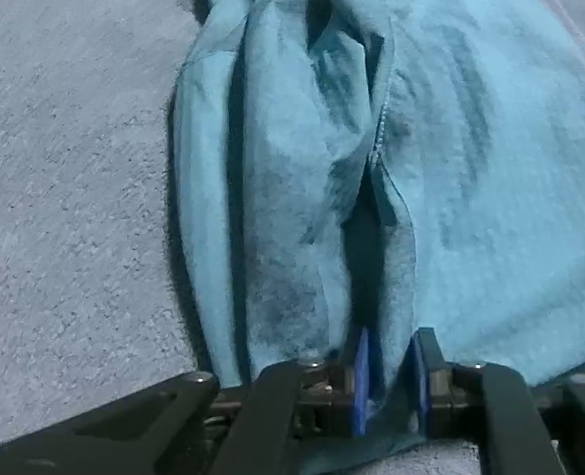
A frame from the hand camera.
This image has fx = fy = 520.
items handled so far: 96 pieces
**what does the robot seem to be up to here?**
it looks like it's grabbing or handling a piece of cloth.

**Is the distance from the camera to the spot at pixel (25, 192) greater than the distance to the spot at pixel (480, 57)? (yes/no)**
No.

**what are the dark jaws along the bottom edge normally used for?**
they're used for gripping and holding onto things.

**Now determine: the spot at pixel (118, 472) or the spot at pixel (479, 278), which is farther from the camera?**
spot at pixel (479, 278)

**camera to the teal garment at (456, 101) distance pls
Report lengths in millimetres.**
187

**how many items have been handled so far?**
96 pieces

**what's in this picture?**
a crumpled teal-blue piece of fabric with a seam lies on a grey speckled surface, with dark gripper fingers at the bottom edge.

